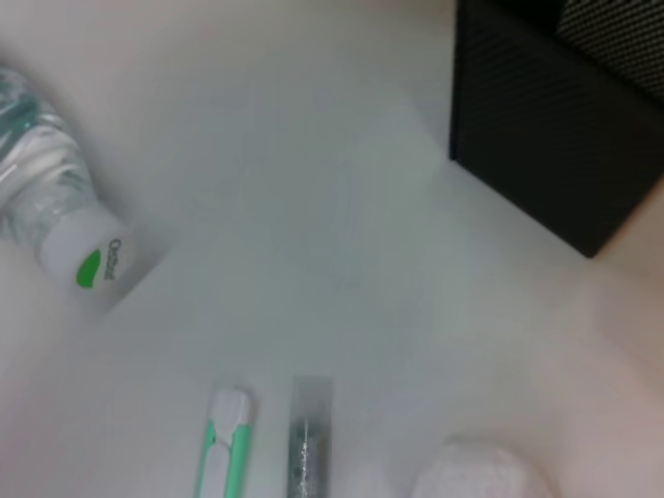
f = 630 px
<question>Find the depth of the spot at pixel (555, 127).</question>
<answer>19.1cm.</answer>
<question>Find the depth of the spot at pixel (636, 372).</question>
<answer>23.0cm.</answer>
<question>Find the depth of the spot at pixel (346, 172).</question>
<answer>27.1cm.</answer>
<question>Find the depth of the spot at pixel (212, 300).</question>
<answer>26.1cm.</answer>
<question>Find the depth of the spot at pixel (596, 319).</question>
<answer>23.8cm.</answer>
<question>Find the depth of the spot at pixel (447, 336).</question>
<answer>24.3cm.</answer>
